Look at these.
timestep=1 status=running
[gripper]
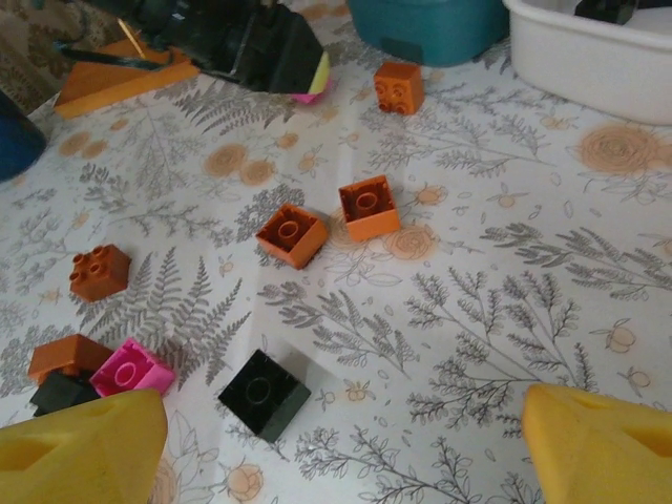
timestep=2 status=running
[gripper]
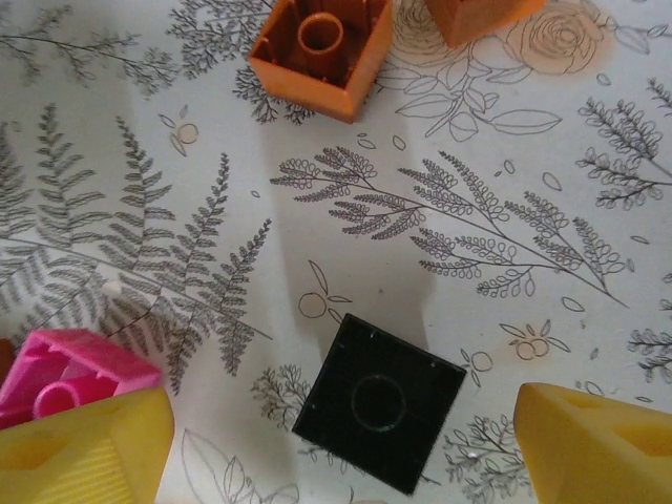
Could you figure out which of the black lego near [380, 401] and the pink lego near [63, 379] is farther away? The pink lego
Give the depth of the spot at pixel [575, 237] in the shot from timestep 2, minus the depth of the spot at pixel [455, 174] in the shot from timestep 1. -15.8 centimetres
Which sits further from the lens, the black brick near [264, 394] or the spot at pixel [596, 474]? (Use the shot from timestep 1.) The black brick near [264, 394]
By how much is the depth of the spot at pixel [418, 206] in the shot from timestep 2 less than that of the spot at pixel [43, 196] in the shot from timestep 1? 27.5 centimetres
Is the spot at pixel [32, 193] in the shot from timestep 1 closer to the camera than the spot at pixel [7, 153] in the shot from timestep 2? No
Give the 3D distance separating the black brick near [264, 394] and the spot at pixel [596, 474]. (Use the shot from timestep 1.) Approximately 15.9 centimetres
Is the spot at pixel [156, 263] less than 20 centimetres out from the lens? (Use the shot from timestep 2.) Yes
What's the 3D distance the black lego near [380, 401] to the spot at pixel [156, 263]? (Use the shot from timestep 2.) Approximately 8.5 centimetres
